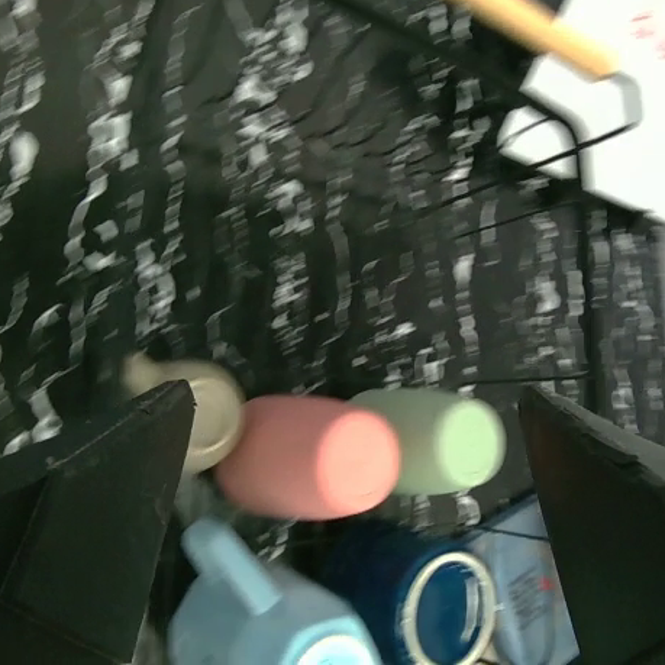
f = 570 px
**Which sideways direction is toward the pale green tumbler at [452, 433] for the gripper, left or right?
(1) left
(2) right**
2

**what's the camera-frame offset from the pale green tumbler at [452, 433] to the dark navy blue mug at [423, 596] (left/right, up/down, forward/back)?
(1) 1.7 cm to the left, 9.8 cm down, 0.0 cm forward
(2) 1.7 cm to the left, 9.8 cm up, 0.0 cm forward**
1

